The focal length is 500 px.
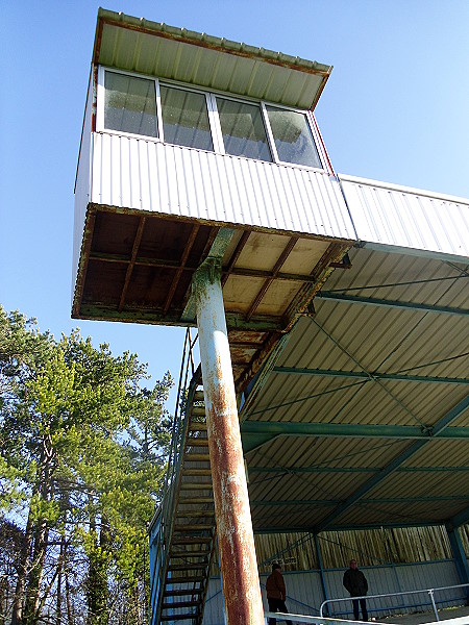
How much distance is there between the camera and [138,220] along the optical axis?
27.3 feet

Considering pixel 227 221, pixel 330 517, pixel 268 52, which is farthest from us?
pixel 330 517

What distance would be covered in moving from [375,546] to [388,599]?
2.13m

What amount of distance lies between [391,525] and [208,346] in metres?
19.7

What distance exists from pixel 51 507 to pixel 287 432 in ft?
37.8

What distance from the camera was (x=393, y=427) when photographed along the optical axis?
15.7 meters

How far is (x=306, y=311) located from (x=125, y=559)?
58.5ft

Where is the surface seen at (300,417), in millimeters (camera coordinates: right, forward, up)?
(2004, 15016, -3172)

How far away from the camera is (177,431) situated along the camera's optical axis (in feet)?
38.1

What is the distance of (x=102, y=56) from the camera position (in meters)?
9.01

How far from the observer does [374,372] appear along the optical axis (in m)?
14.2

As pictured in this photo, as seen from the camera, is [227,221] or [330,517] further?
[330,517]

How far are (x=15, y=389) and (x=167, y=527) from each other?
17.6 m

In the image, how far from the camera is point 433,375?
14.7m

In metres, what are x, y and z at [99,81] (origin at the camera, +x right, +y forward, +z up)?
(-2.40, 8.83, 4.11)

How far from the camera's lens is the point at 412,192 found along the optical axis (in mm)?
10359

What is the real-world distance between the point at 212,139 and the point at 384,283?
5559 mm

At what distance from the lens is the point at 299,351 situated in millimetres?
13109

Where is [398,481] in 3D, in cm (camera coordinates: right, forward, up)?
(662, 2000, -683)

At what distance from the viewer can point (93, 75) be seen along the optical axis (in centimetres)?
894

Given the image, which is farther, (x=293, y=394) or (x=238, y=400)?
(x=293, y=394)

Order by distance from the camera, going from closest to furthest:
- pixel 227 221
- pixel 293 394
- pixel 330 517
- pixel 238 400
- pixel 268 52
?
pixel 227 221 → pixel 268 52 → pixel 238 400 → pixel 293 394 → pixel 330 517

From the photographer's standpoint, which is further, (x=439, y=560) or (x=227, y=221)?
(x=439, y=560)
